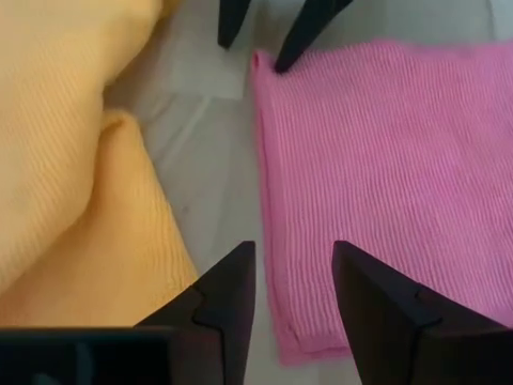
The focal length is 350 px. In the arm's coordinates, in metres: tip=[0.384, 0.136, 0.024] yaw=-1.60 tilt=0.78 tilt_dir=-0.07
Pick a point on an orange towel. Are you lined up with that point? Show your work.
Orange towel: pixel (35, 160)
Going straight down, the gripper lands at: (291, 274)
Offset right in the image ≈ -0.095 m
Offset up in the image ≈ 0.035 m
Image right, in the arm's axes = (cos(yaw), sin(yaw)) = (cos(-1.60), sin(-1.60)) = (-0.029, -1.000)
Image up, in the arm's axes = (-sin(yaw), cos(yaw)) = (1.000, -0.029)
Move = offset right · image right + offset up · image up = -0.095 · (-0.029, -1.000) + 0.035 · (1.000, -0.029) = (0.038, 0.094) m
New position = tip + move = (0.384, 0.136) + (0.038, 0.094) = (0.422, 0.230) m
Length of the move = √(0.038² + 0.094²) = 0.101 m
Lined up (within 0.02 m)? 0.101 ≥ 0.02, so no
